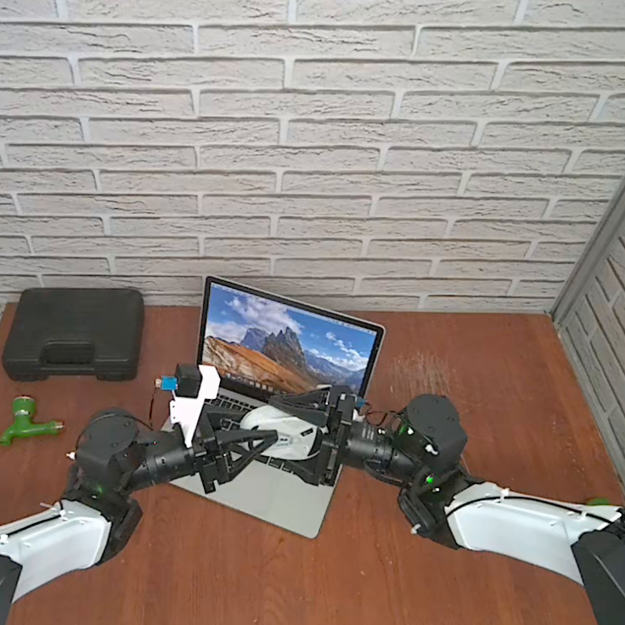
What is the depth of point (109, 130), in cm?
97.2
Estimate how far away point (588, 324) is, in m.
1.188
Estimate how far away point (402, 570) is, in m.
0.905
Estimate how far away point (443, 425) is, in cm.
66.7
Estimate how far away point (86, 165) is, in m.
1.018
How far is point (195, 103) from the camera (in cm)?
94.0
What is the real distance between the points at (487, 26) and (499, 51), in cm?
4.5
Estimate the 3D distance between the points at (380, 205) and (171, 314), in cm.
44.6
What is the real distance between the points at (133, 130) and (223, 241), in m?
0.259
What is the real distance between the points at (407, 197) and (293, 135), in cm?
23.9
